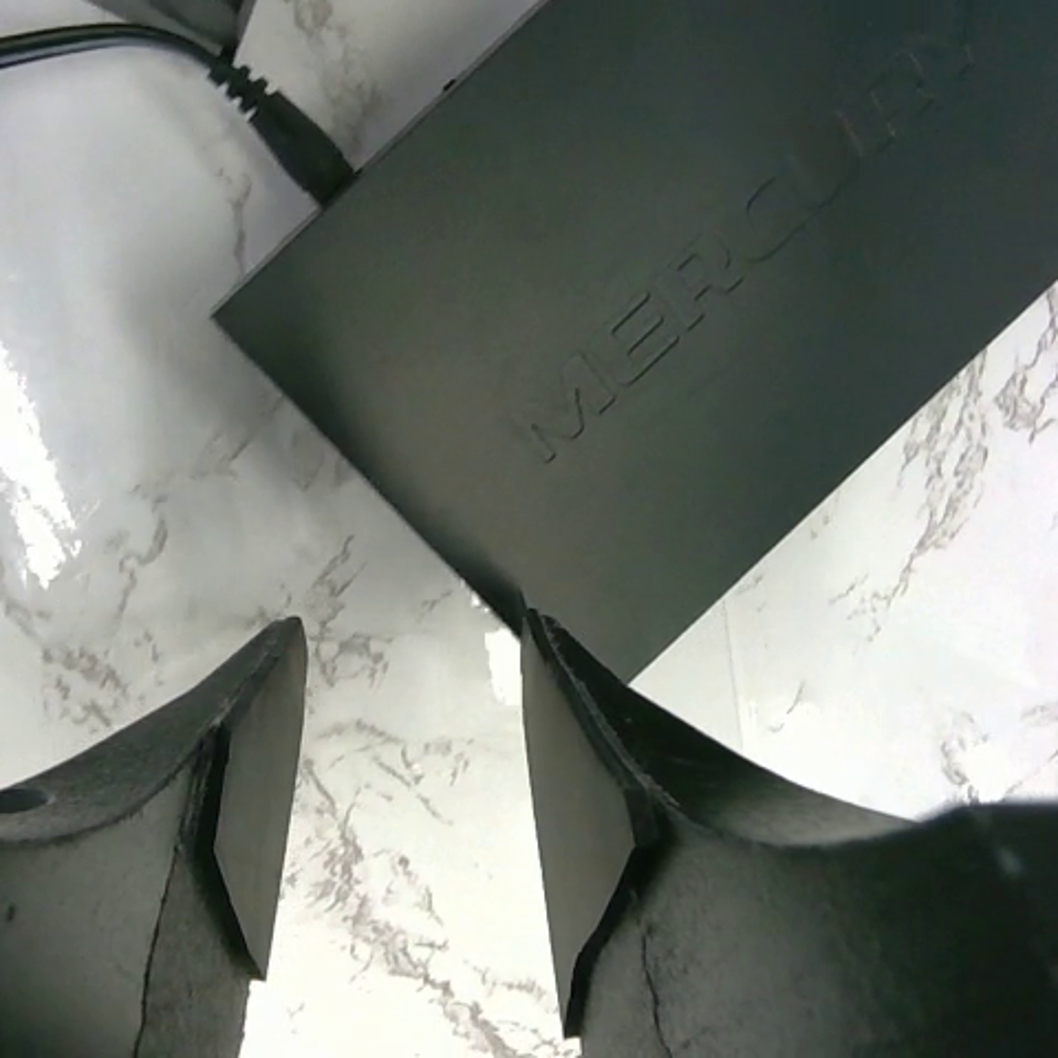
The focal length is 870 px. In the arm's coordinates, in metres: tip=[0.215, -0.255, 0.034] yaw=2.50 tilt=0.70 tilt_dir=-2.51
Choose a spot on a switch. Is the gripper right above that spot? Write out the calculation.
Switch: at (671, 287)
Going straight down, the gripper lands at: (379, 598)
Error right in the picture ≈ 0.044 m
Error up in the picture ≈ 0.059 m
Picture right, in the arm's axes = (cos(yaw), sin(yaw)) = (cos(2.50), sin(2.50)) = (-0.801, 0.598)
Picture up, in the arm's axes = (-sin(yaw), cos(yaw)) = (-0.598, -0.801)
Move = error right · picture right + error up · picture up = 0.044 · (-0.801, 0.598) + 0.059 · (-0.598, -0.801) = (-0.071, -0.021) m
Target = tip + move = (0.215, -0.255) + (-0.071, -0.021) = (0.144, -0.276) m
Length of the move = √((-0.071)² + (-0.021)²) = 0.074 m
Lined up (within 0.02 m)? 0.074 ≥ 0.02, so no
